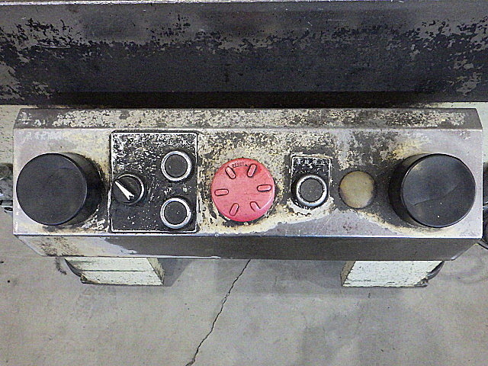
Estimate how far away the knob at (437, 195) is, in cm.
39.0
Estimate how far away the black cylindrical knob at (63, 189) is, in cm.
39.9
